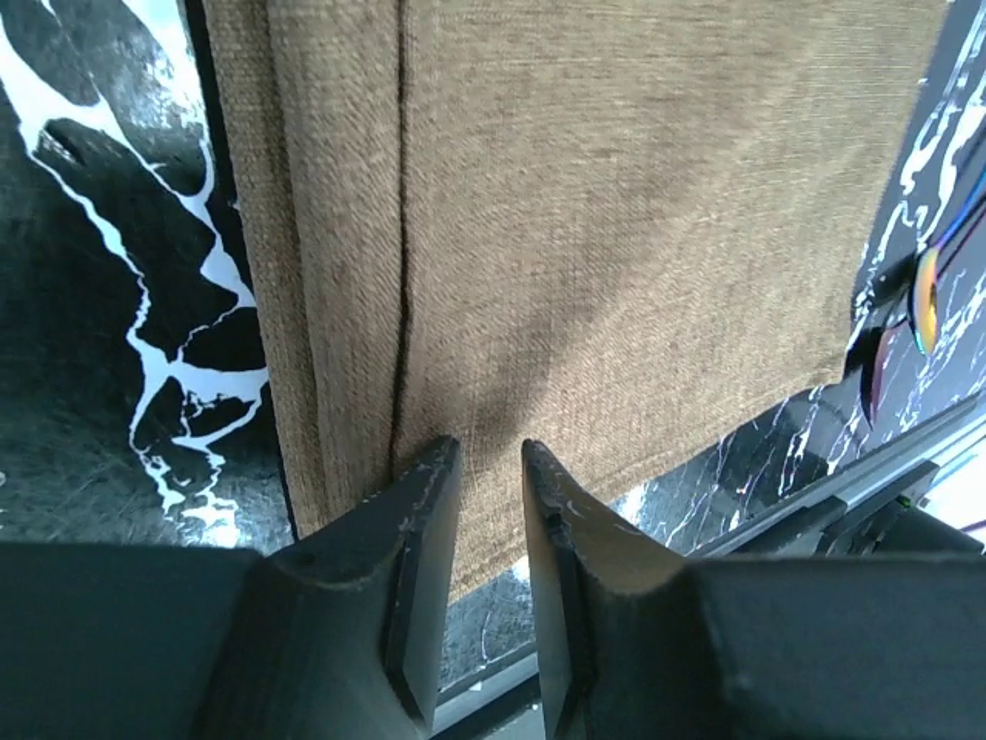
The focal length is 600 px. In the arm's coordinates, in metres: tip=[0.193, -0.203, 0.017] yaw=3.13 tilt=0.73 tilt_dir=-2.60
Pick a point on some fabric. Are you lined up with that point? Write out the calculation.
Fabric: pixel (583, 216)
Going straight down, the gripper lands at: (473, 441)
Error right in the image ≈ 0.030 m
Error up in the image ≈ 0.053 m
Image right, in the arm's axes = (cos(yaw), sin(yaw)) = (cos(3.13), sin(3.13)) = (-1.000, 0.012)
Image up, in the arm's axes = (-sin(yaw), cos(yaw)) = (-0.012, -1.000)
Move = error right × image right + error up × image up = 0.030 × (-1.000, 0.012) + 0.053 × (-0.012, -1.000) = (-0.031, -0.053) m
New position = tip + move = (0.193, -0.203) + (-0.031, -0.053) = (0.162, -0.256) m
Distance to move = √((-0.031)² + (-0.053)²) = 0.061 m
Lined up (within 0.02 m)? 0.061 ≥ 0.02, so no
